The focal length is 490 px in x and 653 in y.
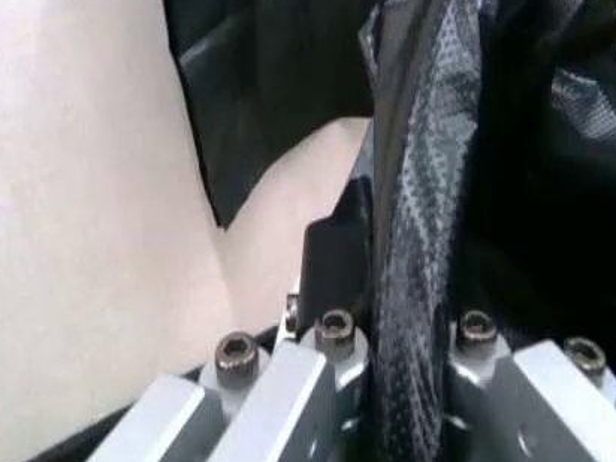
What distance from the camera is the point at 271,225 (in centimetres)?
49.6

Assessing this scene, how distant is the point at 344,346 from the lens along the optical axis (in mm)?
92

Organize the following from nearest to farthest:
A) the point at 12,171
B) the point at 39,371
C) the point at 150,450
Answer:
the point at 150,450 < the point at 12,171 < the point at 39,371

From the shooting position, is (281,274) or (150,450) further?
(281,274)

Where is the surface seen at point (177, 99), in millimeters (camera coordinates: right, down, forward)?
(-108, -82, 404)

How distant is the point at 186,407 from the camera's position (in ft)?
0.254

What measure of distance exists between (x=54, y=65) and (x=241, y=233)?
19.9 cm

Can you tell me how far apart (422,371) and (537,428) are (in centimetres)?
2.1

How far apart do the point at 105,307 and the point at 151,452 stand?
41.3 centimetres

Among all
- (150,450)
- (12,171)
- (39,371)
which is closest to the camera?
(150,450)

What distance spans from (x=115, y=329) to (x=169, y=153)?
142 millimetres

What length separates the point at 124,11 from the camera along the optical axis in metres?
0.359

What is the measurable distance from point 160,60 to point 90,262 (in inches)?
5.76

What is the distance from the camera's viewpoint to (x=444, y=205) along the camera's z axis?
9.2 centimetres

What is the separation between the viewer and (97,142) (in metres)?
0.389

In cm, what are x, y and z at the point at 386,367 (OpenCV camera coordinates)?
(1.5, 1.9, 8.9)

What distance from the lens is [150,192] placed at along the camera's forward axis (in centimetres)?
42.6

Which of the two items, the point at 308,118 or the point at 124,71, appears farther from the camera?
the point at 308,118

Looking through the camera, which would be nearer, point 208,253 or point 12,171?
point 12,171

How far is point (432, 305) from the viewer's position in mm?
89

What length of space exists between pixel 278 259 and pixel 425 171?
1.404 feet

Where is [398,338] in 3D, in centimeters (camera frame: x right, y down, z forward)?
(1.7, 1.5, 8.9)

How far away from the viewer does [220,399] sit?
0.282 ft
